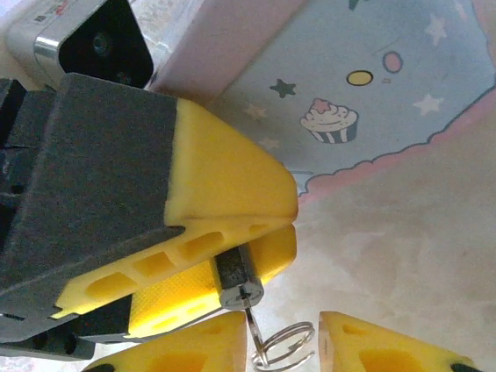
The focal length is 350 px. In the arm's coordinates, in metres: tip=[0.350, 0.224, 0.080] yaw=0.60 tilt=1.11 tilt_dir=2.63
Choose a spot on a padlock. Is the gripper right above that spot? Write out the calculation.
Padlock: at (235, 279)
Spot straight below the gripper: (395, 344)
Gap right in the image ≈ -0.011 m
Gap up in the image ≈ 0.014 m
Image right, in the arm's axes = (cos(yaw), sin(yaw)) = (cos(0.60), sin(0.60)) = (0.825, 0.565)
Image up, in the arm's axes = (-sin(yaw), cos(yaw)) = (-0.565, 0.825)
Move = gap right × image right + gap up × image up = -0.011 × (0.825, 0.565) + 0.014 × (-0.565, 0.825) = (-0.017, 0.005) m
Target = tip + move = (0.350, 0.224) + (-0.017, 0.005) = (0.333, 0.229) m
Distance to move = √((-0.017)² + 0.005²) = 0.018 m
Lined up (within 0.02 m)? 0.018 < 0.02, so yes
